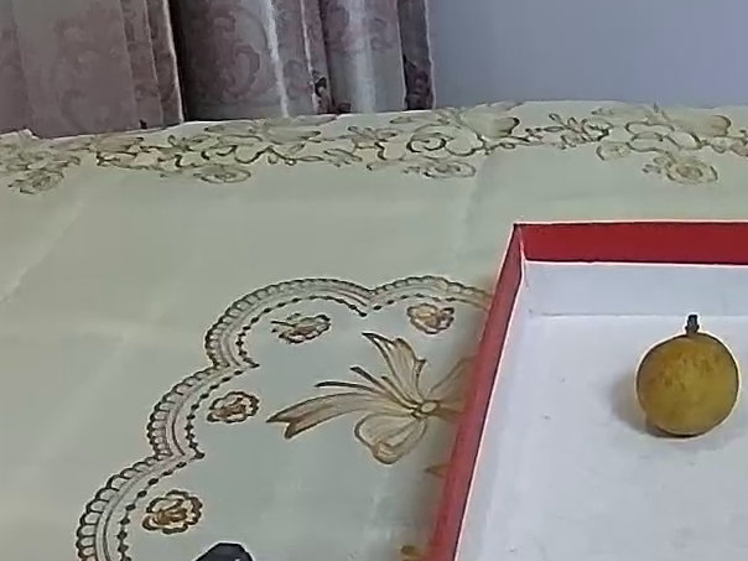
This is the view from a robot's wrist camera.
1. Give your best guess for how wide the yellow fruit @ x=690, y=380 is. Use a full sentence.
The true width of the yellow fruit @ x=690, y=380 is 3 centimeters.
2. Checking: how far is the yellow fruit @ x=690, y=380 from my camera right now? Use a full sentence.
Looking through the camera, the yellow fruit @ x=690, y=380 is about 26 centimeters away.
